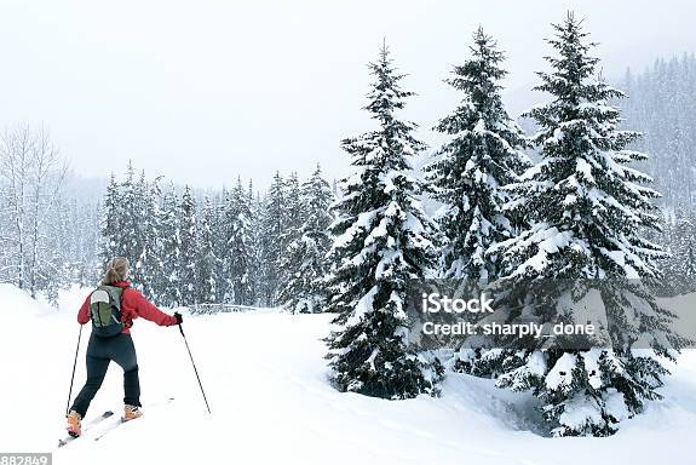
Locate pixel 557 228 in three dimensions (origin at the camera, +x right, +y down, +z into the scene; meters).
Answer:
(5.53, -0.11, 14.19)

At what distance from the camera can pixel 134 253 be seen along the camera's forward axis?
5249cm

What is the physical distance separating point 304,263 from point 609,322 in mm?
25411

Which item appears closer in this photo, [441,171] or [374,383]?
[374,383]

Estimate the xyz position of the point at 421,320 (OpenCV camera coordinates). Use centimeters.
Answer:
(214, 255, 1557)

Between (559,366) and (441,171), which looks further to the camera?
(441,171)

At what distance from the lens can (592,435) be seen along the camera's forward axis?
13229 mm

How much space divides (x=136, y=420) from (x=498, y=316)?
427 inches

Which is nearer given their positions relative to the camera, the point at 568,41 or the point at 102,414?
the point at 102,414

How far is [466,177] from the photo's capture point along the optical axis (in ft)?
63.0

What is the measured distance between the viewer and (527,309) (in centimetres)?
1472

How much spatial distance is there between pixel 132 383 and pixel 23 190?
3033 cm

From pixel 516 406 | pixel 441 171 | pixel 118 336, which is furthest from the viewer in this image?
pixel 441 171

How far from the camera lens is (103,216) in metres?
53.3

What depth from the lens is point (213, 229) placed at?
60.4 meters

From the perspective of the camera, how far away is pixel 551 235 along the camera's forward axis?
46.0 feet

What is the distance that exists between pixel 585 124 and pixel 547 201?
217 cm

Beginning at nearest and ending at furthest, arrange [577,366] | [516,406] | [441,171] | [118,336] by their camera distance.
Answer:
[118,336] < [577,366] < [516,406] < [441,171]

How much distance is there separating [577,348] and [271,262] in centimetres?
4529

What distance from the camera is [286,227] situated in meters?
50.4

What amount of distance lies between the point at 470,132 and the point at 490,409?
30.7 ft

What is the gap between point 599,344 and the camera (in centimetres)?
1330

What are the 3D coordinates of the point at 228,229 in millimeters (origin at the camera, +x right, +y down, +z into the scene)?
(-12606, -318, 56064)
